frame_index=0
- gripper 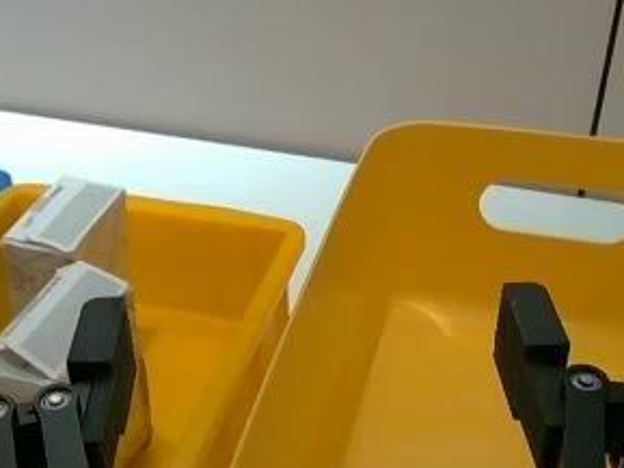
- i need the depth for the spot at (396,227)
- 47.5cm or so.
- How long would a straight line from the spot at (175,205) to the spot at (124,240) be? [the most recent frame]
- Looks like 4.5cm.
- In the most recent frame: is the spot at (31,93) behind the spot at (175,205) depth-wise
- yep
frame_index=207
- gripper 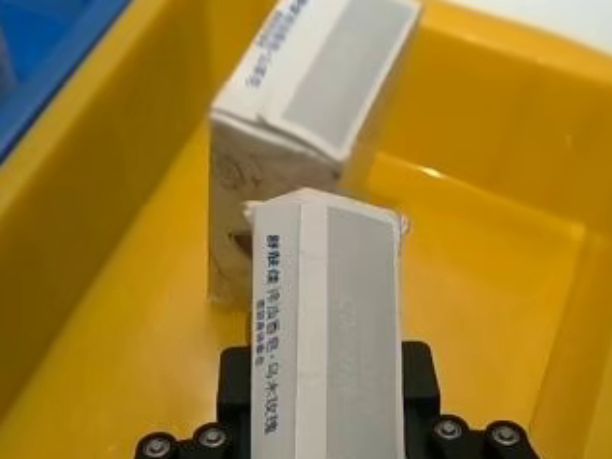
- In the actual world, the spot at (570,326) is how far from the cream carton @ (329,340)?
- Looks like 13.2cm.
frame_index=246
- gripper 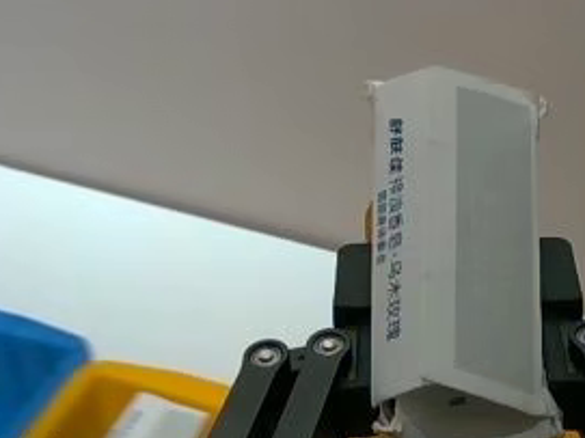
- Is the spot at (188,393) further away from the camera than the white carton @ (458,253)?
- yep
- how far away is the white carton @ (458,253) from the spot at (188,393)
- The distance is about 32.3cm.
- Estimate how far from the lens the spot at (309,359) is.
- Looks like 15.5cm.
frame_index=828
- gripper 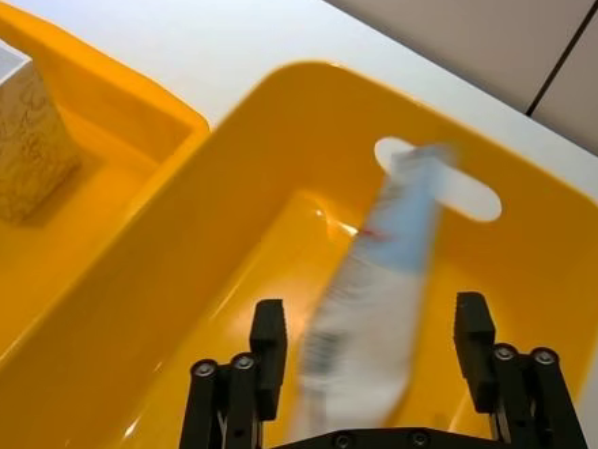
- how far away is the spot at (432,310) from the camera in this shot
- I'd estimate 33.6cm.
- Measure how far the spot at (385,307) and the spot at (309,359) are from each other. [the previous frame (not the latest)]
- About 1.7cm apart.
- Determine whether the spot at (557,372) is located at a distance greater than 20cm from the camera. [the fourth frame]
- nope
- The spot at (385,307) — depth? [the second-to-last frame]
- Depth: 15.0cm.
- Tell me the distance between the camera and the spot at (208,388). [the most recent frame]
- Depth: 14.7cm.
